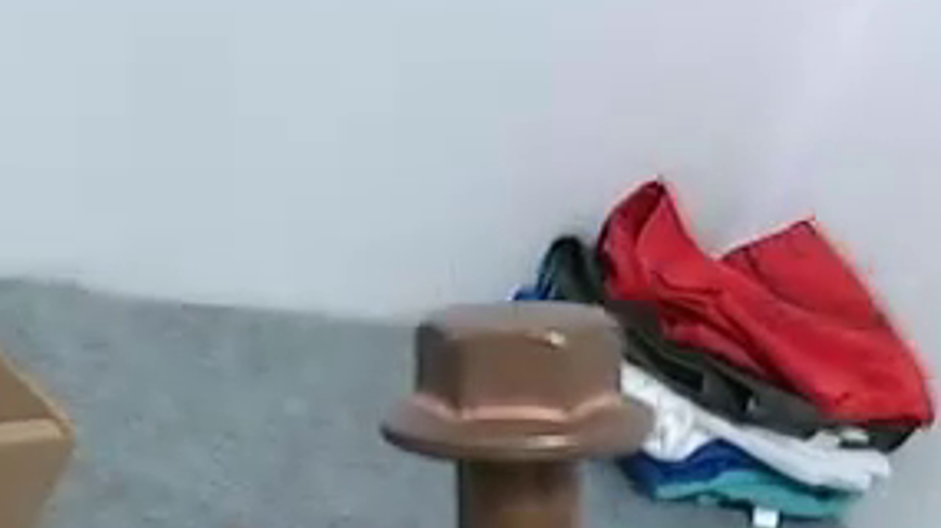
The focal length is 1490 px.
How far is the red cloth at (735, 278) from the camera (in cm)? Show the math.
True size: about 18.0 cm
Edge pixels: (607, 218), (915, 363)
Apparent size = sqrt((915 - 607)^2 + (363 - 218)^2) = 340 px
Distance = focal length * true size / apparent size = 1490 * 18.0 / 340 = 78.9 cm
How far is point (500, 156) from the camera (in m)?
0.711
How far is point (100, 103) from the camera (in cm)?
56.2
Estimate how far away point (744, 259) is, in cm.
83.9
